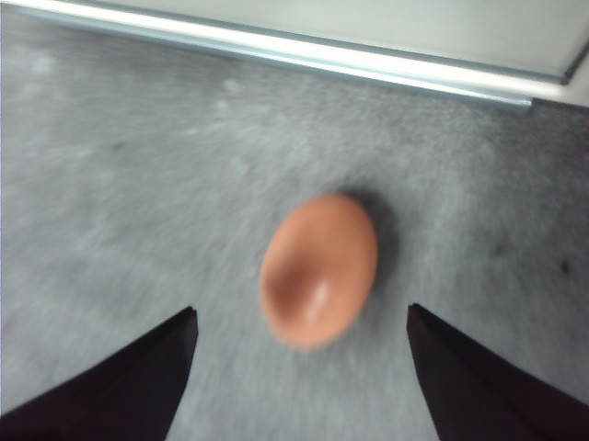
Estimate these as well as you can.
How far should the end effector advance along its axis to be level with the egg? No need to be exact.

about 3 cm

